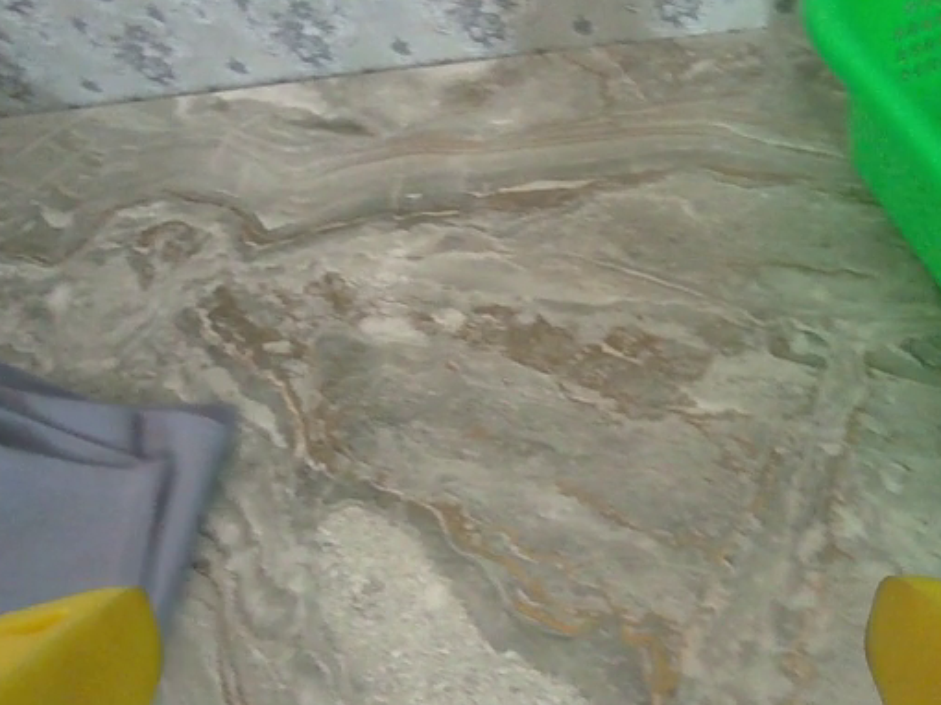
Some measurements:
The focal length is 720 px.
The side of the gripper that the grey skirt at 43,493 is on is the left.
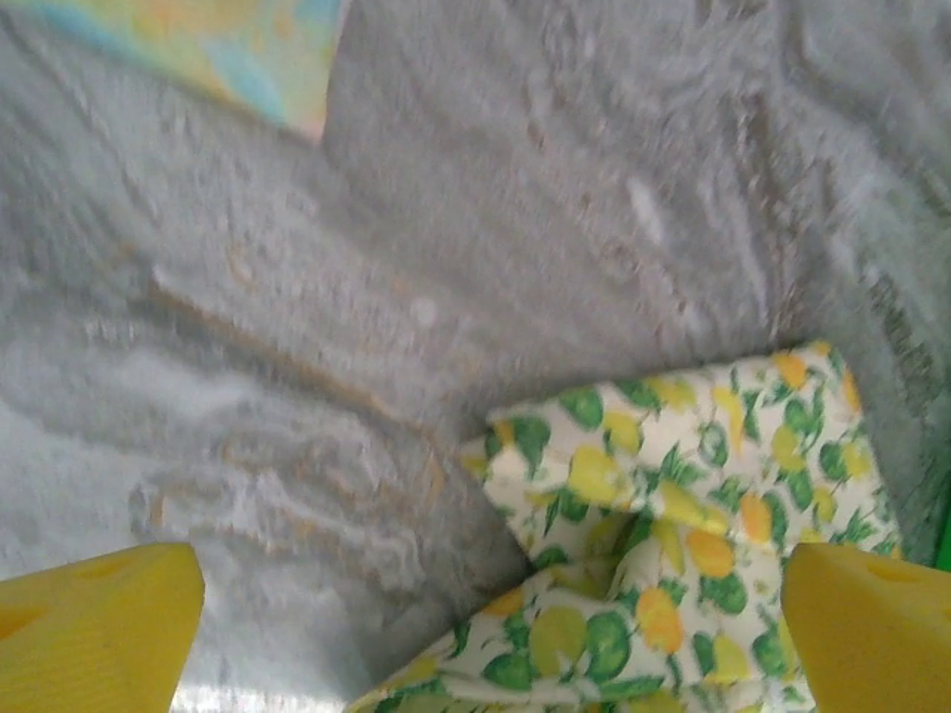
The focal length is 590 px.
The side of the gripper that the pastel floral skirt at 193,45 is on is the left.
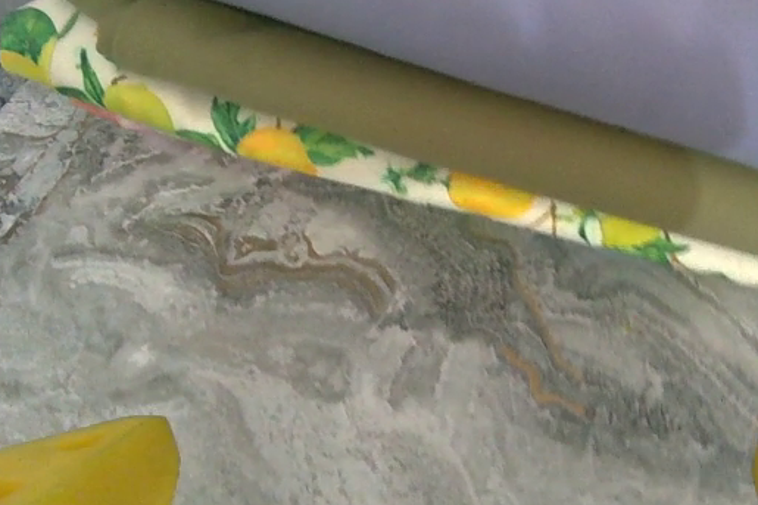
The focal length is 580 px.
The side of the gripper that the olive-khaki skirt at 418,114 is on is the left.
